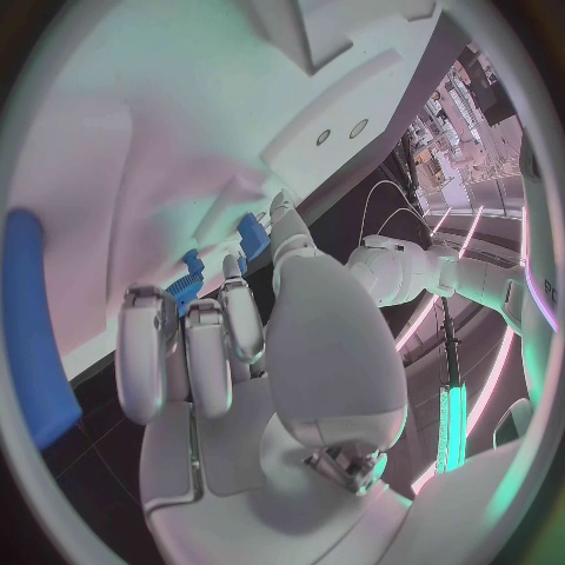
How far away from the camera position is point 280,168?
0.332ft

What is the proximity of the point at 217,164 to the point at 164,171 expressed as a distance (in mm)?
28

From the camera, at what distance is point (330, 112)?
0.073m

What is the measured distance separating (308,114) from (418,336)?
3.605 metres

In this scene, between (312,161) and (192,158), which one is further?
(312,161)

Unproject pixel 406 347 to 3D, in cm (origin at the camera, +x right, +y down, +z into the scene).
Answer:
(252.8, 103.6, 242.6)

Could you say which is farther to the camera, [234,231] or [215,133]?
[234,231]

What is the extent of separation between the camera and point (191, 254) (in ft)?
0.402

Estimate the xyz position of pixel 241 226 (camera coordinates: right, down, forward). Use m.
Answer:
(-0.030, -0.037, 0.128)

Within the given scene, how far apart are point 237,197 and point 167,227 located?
0.046 m

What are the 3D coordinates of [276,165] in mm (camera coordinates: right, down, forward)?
(-1, -61, 94)

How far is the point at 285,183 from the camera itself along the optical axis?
125 millimetres

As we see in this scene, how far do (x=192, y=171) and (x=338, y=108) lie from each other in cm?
9.0

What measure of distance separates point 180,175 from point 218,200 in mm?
37

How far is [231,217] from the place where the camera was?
11.3cm

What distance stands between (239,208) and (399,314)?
1.452 m

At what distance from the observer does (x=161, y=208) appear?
6.4 centimetres

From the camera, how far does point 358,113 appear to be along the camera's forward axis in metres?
0.088

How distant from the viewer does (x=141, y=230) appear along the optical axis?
62mm

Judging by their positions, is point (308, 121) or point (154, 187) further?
point (308, 121)

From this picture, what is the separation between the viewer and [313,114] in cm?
7.1

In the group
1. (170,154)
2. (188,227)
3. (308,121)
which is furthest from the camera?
(188,227)

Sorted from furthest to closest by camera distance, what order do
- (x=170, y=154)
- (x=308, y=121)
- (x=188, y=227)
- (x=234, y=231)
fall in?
(x=234, y=231) > (x=188, y=227) > (x=308, y=121) > (x=170, y=154)
